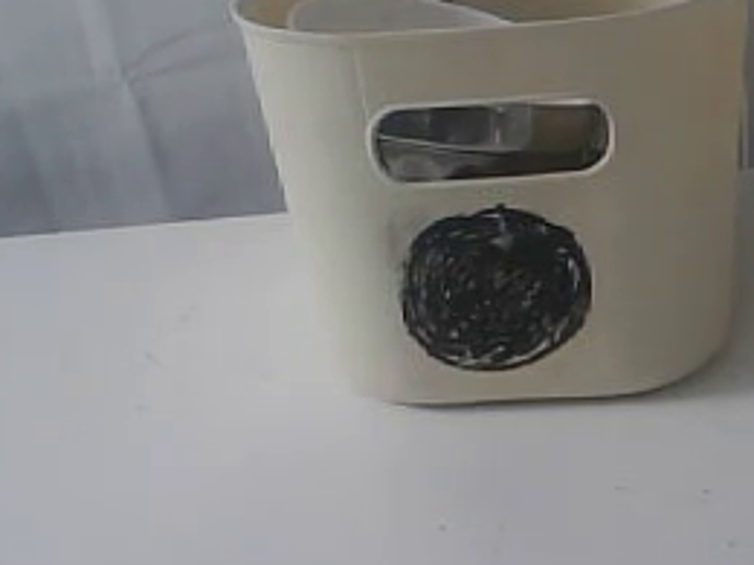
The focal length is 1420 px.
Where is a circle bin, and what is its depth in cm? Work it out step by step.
Pixel: (508, 163)
Edges: (273, 149), (742, 121)
Apparent size = √((742 - 273)² + (149 - 121)²) = 470 px
True size ≈ 15.7 cm
Depth = focal length · true size / apparent size = 1420 · 15.7 / 470 = 47.4 cm
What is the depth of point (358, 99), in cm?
45.5
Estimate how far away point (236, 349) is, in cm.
59.5
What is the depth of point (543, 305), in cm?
49.6
